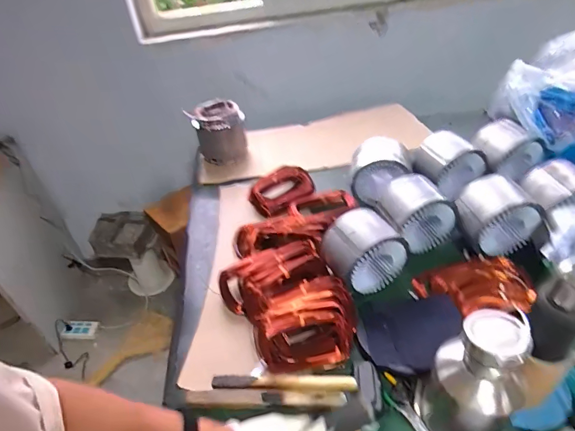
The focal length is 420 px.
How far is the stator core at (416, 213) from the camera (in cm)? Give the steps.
Opposite edges: (392, 179), (443, 243)
True span ~ 18.7 cm
Span in pixels = sqrt((443 - 392)**2 + (243 - 179)**2) = 82 px
Distance from the camera = focal length * true span / span in pixels = 420 * 18.7 / 82 = 95.8 cm
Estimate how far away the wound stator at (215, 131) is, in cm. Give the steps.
Opposite edges: (208, 100), (235, 162)
True span ~ 20.8 cm
Span in pixels = sqrt((235 - 208)**2 + (162 - 100)**2) = 68 px
Distance from the camera = focal length * true span / span in pixels = 420 * 20.8 / 68 = 128.5 cm
